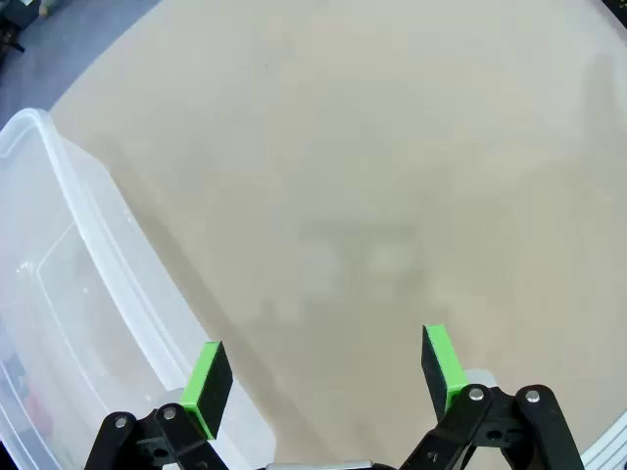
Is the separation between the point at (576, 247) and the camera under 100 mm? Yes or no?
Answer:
no
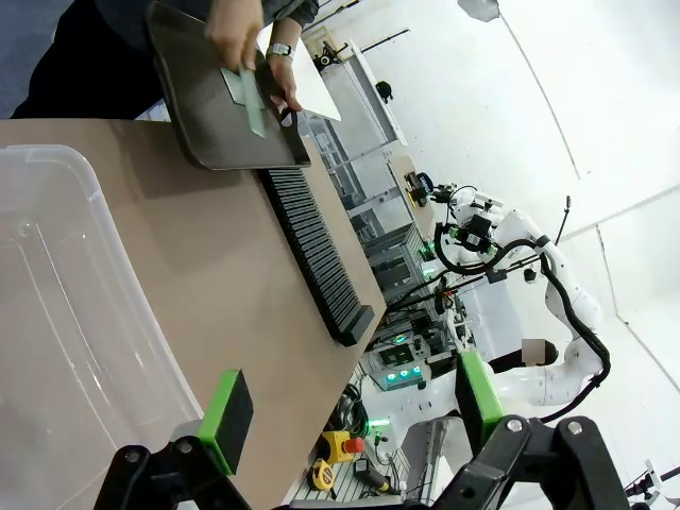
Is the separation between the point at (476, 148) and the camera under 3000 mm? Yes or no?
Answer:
no
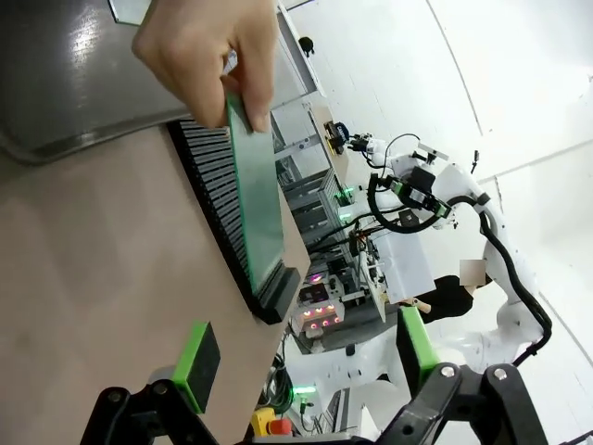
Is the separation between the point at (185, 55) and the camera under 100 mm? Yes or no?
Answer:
no
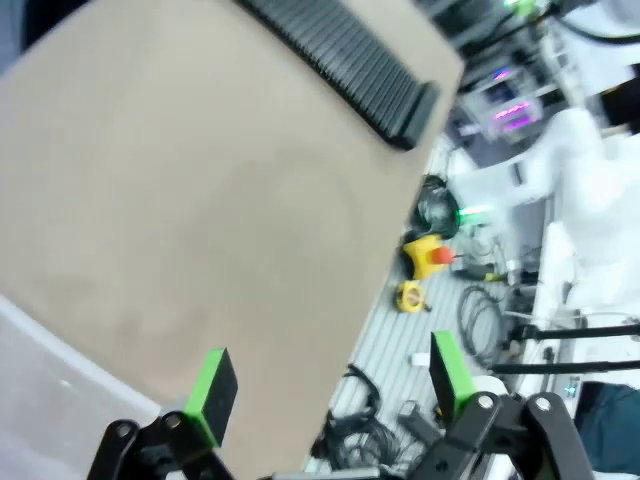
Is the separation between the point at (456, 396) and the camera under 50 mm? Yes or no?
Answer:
no
